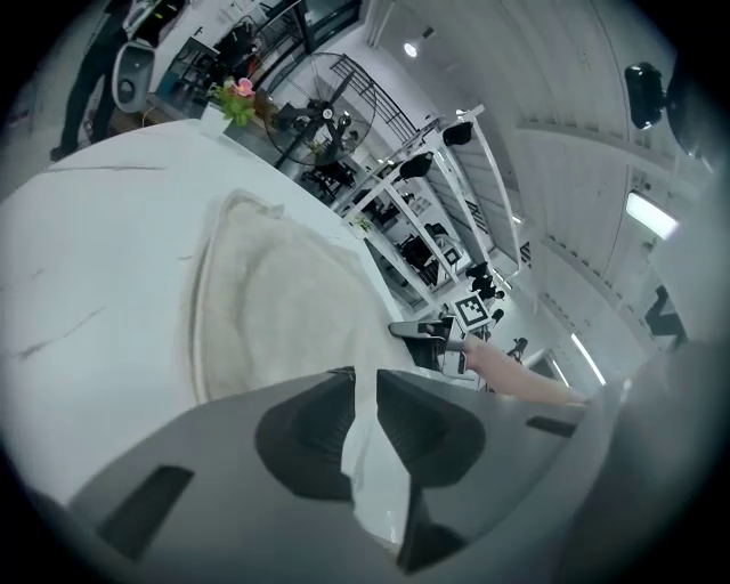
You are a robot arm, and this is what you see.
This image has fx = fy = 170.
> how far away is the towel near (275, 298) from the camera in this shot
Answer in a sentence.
The range from the camera to the towel near (275, 298) is 18.2 centimeters.
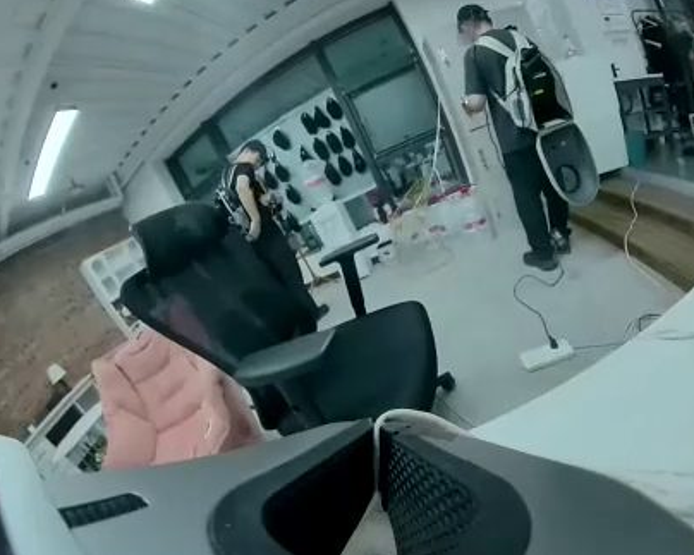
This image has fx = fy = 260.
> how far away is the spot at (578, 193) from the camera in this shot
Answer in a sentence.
The range from the camera to the spot at (578, 193) is 113.7 centimeters.
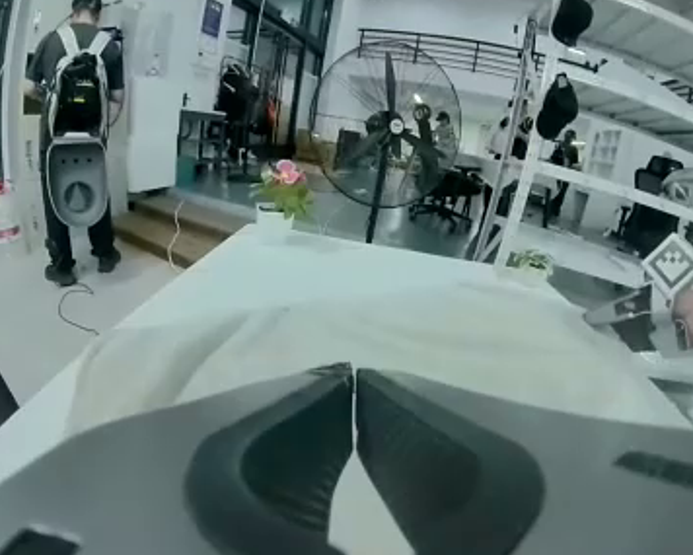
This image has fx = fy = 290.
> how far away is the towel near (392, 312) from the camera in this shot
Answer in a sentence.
The range from the camera to the towel near (392, 312) is 42.2 centimeters.
